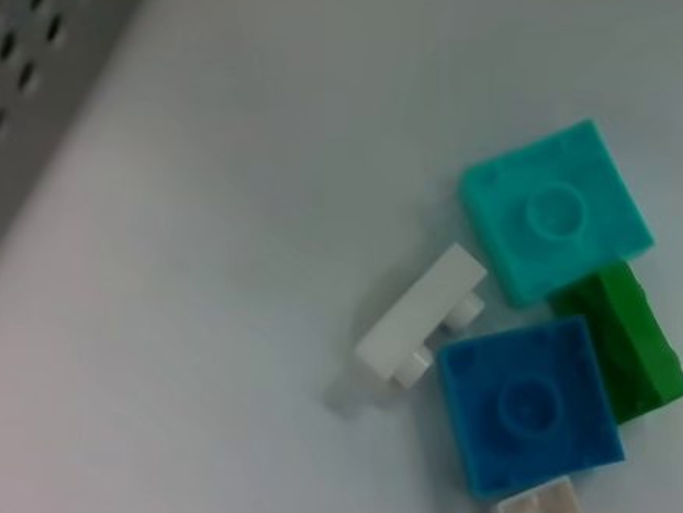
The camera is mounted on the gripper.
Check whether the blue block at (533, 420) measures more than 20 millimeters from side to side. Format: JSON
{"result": true}
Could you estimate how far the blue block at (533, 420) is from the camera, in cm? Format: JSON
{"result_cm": 19.6}
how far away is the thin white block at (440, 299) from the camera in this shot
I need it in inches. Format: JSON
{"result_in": 7.6}
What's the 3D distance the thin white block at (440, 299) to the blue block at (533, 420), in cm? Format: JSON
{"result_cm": 3.2}
